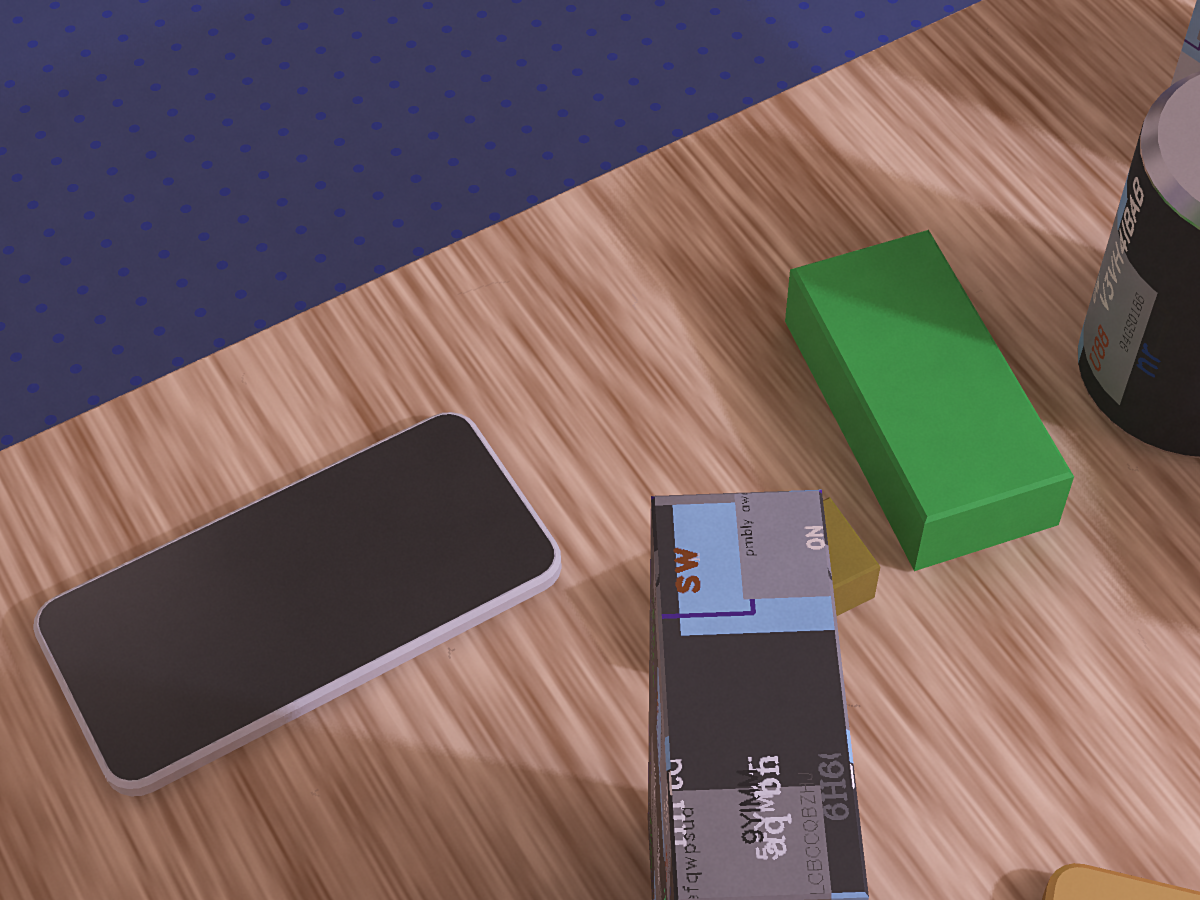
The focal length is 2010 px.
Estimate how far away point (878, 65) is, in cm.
75.1
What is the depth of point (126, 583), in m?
0.618
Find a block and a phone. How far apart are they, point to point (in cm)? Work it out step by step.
Block: pixel (926, 400), depth ≈ 62.5 cm
Phone: pixel (293, 601), depth ≈ 61.3 cm
Difference across the image ≈ 20.5 cm
Depth difference = 62.5 − 61.3 = 1.2 cm
Straight-line distance = √(difference across the image² + depth difference²) = √(20.5² + 1.2²) = 20.5 cm
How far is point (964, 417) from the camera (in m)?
0.622
